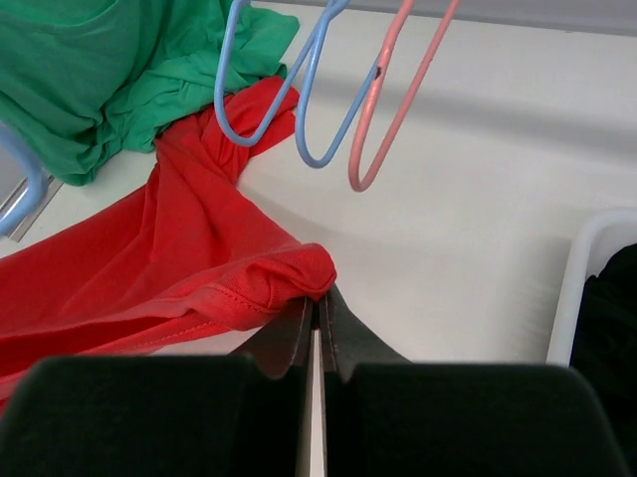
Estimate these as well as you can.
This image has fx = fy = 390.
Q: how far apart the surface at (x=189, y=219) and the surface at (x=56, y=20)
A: 0.273 m.
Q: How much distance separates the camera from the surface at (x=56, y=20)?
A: 0.448 m.
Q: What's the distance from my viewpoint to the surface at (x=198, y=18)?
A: 0.585 m.
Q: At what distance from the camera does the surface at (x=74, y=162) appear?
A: 0.549 m.
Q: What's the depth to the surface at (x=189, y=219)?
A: 0.490 m.
